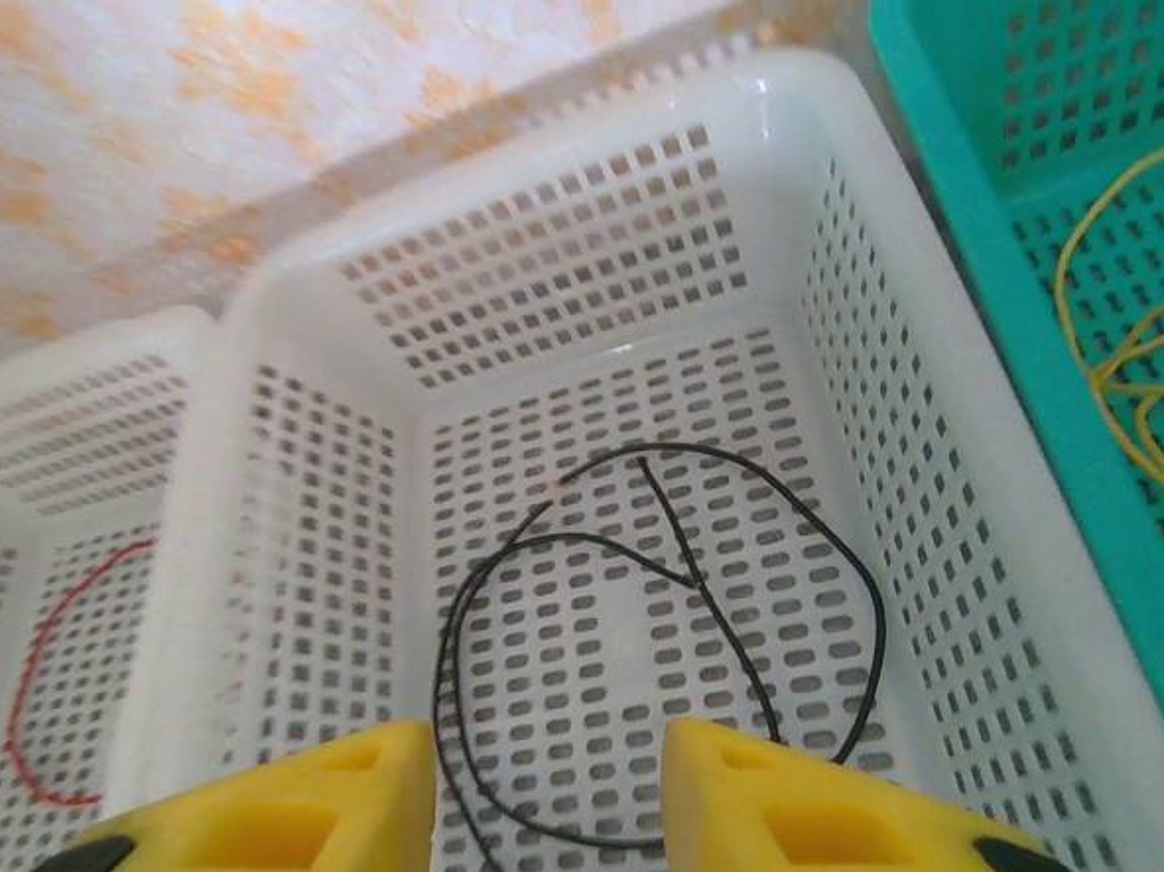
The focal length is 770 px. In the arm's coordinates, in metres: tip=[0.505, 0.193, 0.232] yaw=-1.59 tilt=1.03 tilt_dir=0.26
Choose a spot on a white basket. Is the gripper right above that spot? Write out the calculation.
White basket: pixel (704, 256)
Going straight down, the gripper lands at: (795, 846)
Gap right in the image ~ 0.002 m
Gap up in the image ~ 0.224 m
Image right, in the arm's axes = (cos(yaw), sin(yaw)) = (cos(-1.59), sin(-1.59)) = (-0.019, -1.000)
Image up, in the arm's axes = (-sin(yaw), cos(yaw)) = (1.000, -0.019)
Move = gap right * image right + gap up * image up = 0.002 * (-0.019, -1.000) + 0.224 * (1.000, -0.019) = (0.224, -0.006) m
New position = tip + move = (0.505, 0.193) + (0.224, -0.006) = (0.729, 0.187) m
Length of the move = sqrt(0.224**2 + (-0.006)**2) = 0.224 m
Lined up (within 0.02 m)? 0.224 >= 0.02, so no
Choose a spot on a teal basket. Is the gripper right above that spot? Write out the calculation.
Teal basket: pixel (1033, 99)
Going straight down, the gripper lands at: (795, 846)
Gap right in the image ~ 0.134 m
Gap up in the image ~ 0.253 m
Image right, in the arm's axes = (cos(yaw), sin(yaw)) = (cos(-1.59), sin(-1.59)) = (-0.019, -1.000)
Image up, in the arm's axes = (-sin(yaw), cos(yaw)) = (1.000, -0.019)
Move = gap right * image right + gap up * image up = 0.134 * (-0.019, -1.000) + 0.253 * (1.000, -0.019) = (0.250, -0.139) m
New position = tip + move = (0.505, 0.193) + (0.250, -0.139) = (0.755, 0.054) m
Length of the move = sqrt(0.250**2 + (-0.139)**2) = 0.286 m
Lined up (within 0.02 m)? 0.286 >= 0.02, so no
